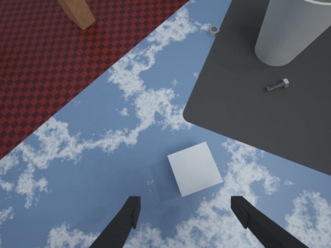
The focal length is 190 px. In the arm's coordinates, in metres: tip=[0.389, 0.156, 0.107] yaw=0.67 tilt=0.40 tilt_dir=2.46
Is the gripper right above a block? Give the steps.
Block: pixel (194, 169)
Spot straight below the gripper: (185, 197)
Offset right in the picture: about 0.012 m
Offset up in the picture: about 0.031 m
Picture right, in the arm's axes = (cos(yaw), sin(yaw)) = (cos(0.67), sin(0.67)) = (0.784, 0.621)
Picture up, in the arm's axes = (-sin(yaw), cos(yaw)) = (-0.621, 0.784)
Move = offset right * picture right + offset up * picture up = 0.012 * (0.784, 0.621) + 0.031 * (-0.621, 0.784) = (-0.010, 0.032) m
Goal = tip + move = (0.389, 0.156) + (-0.010, 0.032) = (0.379, 0.188) m
Distance to move = sqrt((-0.010)^2 + 0.032^2) = 0.034 m
Lined up (within 0.02 m)? 0.034 >= 0.02, so no
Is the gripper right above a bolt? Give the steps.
Bolt: pixel (278, 84)
Spot straight below the gripper: (185, 197)
Offset right in the picture: about 0.140 m
Offset up in the picture: about 0.152 m
Picture right, in the arm's axes = (cos(yaw), sin(yaw)) = (cos(0.67), sin(0.67)) = (0.784, 0.621)
Picture up, in the arm's axes = (-sin(yaw), cos(yaw)) = (-0.621, 0.784)
Move = offset right * picture right + offset up * picture up = 0.140 * (0.784, 0.621) + 0.152 * (-0.621, 0.784) = (0.015, 0.206) m
Goal = tip + move = (0.389, 0.156) + (0.015, 0.206) = (0.404, 0.362) m
Distance to move = sqrt(0.015^2 + 0.206^2) = 0.207 m
Lined up (within 0.02 m)? 0.207 >= 0.02, so no
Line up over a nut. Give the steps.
Nut: pixel (213, 29)
Spot straight below the gripper: (185, 197)
Offset right in the picture: about 0.059 m
Offset up in the picture: about 0.269 m
Picture right, in the arm's axes = (cos(yaw), sin(yaw)) = (cos(0.67), sin(0.67)) = (0.784, 0.621)
Picture up, in the arm's axes = (-sin(yaw), cos(yaw)) = (-0.621, 0.784)
Move = offset right * picture right + offset up * picture up = 0.059 * (0.784, 0.621) + 0.269 * (-0.621, 0.784) = (-0.121, 0.248) m
Goal = tip + move = (0.389, 0.156) + (-0.121, 0.248) = (0.268, 0.404) m
Distance to move = sqrt((-0.121)^2 + 0.248^2) = 0.276 m
Lined up to begin with (within 0.02 m)? 0.276 >= 0.02, so no
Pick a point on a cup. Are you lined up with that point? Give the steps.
Cup: pixel (290, 29)
Spot straight below the gripper: (185, 197)
Offset right in the picture: about 0.129 m
Offset up in the picture: about 0.187 m
Picture right, in the arm's axes = (cos(yaw), sin(yaw)) = (cos(0.67), sin(0.67)) = (0.784, 0.621)
Picture up, in the arm's axes = (-sin(yaw), cos(yaw)) = (-0.621, 0.784)
Move = offset right * picture right + offset up * picture up = 0.129 * (0.784, 0.621) + 0.187 * (-0.621, 0.784) = (-0.015, 0.227) m
Goal = tip + move = (0.389, 0.156) + (-0.015, 0.227) = (0.374, 0.383) m
Distance to move = sqrt((-0.015)^2 + 0.227^2) = 0.227 m
Lined up (within 0.02 m)? 0.227 >= 0.02, so no
